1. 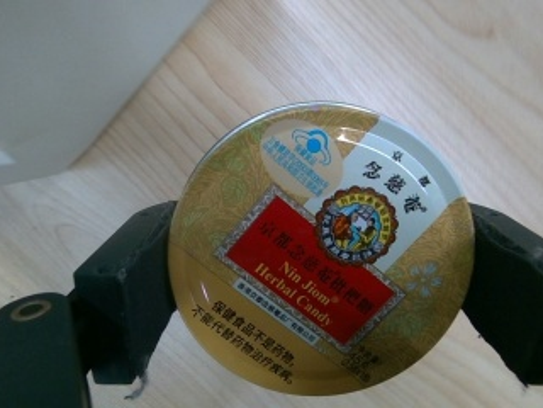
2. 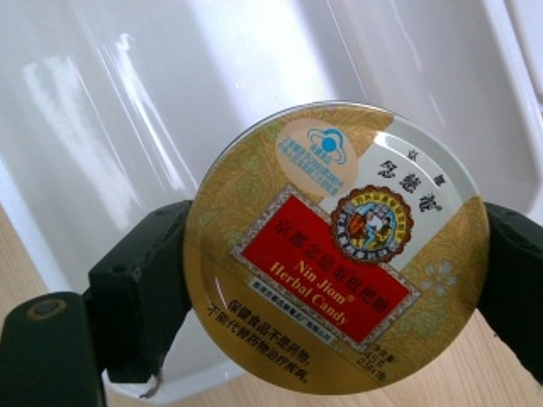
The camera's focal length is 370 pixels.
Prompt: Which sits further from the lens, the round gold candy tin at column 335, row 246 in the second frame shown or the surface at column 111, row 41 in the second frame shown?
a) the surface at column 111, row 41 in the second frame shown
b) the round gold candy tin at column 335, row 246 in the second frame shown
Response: a

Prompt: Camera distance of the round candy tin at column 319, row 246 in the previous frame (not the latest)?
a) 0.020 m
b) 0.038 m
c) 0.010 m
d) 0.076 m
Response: d

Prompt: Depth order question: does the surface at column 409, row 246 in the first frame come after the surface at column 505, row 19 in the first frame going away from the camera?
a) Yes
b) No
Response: b

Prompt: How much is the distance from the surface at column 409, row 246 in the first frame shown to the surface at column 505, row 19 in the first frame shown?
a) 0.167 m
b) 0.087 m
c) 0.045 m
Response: a

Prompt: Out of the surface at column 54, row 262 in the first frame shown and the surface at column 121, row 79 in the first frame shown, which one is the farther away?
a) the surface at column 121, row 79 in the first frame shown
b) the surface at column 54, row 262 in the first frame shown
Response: b

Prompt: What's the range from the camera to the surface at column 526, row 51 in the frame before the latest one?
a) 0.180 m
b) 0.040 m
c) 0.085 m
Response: a

